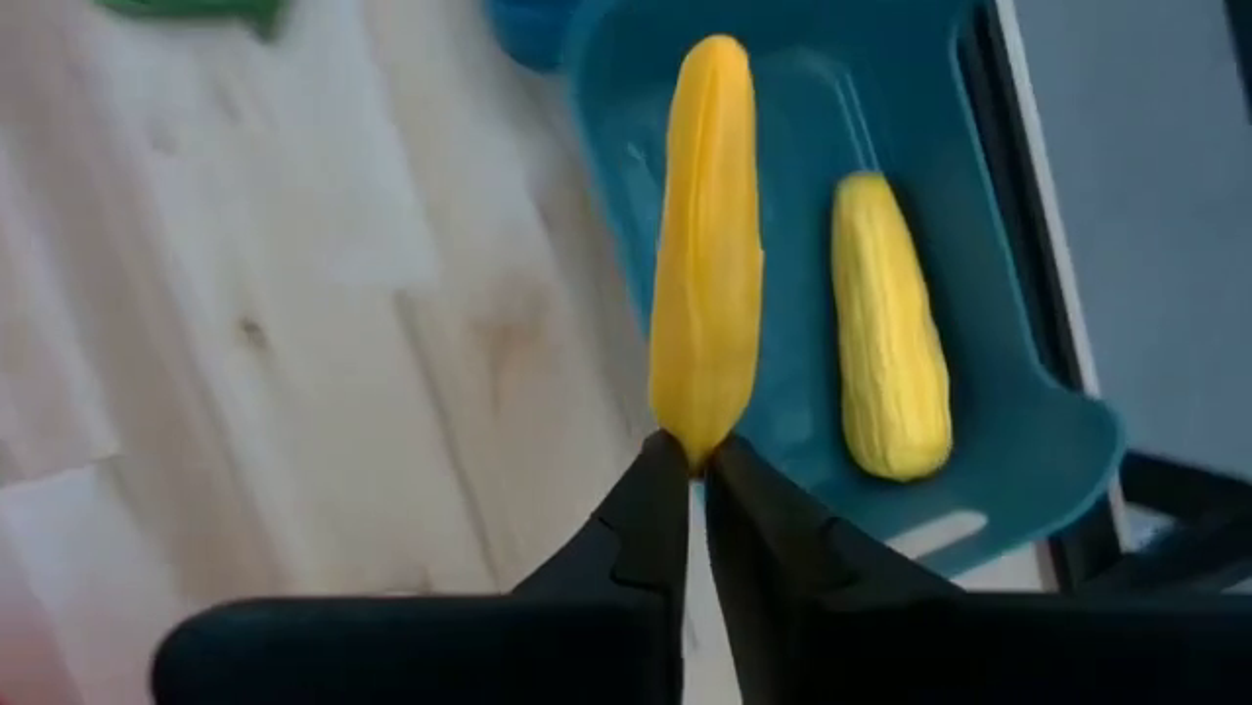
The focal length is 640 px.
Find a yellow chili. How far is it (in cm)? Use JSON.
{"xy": [707, 247], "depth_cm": 9.6}
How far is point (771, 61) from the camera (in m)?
0.25
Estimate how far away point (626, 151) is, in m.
0.26
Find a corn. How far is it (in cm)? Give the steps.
Pixel: (889, 353)
Endpoints: (880, 173), (900, 480)
Size in the image = √((900 − 880)² + (480 − 173)²) = 308 px
Physical size ≈ 12.4 cm
Distance = focal length × physical size / size in the image = 640 × 12.4 / 308 = 25.8 cm
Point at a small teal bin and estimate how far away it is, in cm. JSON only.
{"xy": [939, 294], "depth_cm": 26.5}
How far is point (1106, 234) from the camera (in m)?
1.25
